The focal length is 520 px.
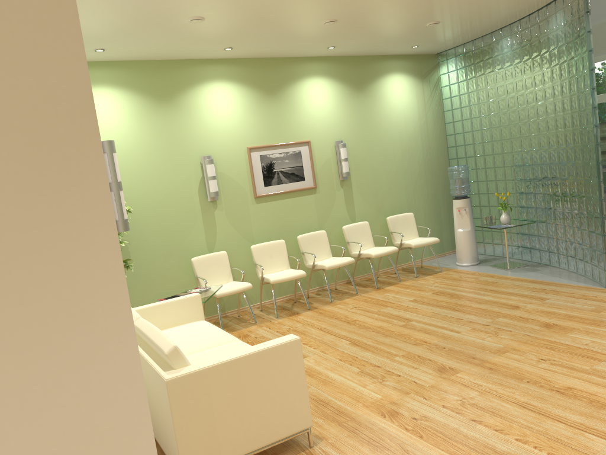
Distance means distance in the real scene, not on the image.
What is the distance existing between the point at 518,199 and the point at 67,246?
6827 millimetres

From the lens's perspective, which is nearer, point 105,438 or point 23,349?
point 23,349

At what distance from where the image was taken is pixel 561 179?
6.69 m

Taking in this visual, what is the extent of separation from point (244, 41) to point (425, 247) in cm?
450

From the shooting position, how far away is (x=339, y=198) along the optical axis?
7.83m

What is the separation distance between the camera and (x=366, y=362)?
4.71 meters

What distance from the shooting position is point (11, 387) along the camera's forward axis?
217 centimetres

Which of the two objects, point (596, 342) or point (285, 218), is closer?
point (596, 342)

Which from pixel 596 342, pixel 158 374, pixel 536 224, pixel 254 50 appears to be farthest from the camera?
pixel 536 224

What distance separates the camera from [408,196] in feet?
27.8

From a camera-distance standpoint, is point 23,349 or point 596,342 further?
point 596,342

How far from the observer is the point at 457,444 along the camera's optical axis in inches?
126

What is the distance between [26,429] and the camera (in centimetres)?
220

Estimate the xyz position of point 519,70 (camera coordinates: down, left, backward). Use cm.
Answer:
(-215, -297, -721)

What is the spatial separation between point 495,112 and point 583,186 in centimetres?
209

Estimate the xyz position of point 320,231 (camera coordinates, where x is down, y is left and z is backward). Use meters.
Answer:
(0.06, -0.25, -7.52)

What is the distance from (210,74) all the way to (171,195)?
1.65 meters

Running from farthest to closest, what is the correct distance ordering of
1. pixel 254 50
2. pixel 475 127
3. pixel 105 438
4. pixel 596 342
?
pixel 475 127
pixel 254 50
pixel 596 342
pixel 105 438

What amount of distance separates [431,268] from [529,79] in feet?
9.90

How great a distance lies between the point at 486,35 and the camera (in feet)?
25.3

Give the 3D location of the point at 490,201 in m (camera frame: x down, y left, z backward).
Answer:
(-0.41, -2.94, -8.21)

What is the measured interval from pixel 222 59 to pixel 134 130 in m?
1.52

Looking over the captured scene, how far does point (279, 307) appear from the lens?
7057mm
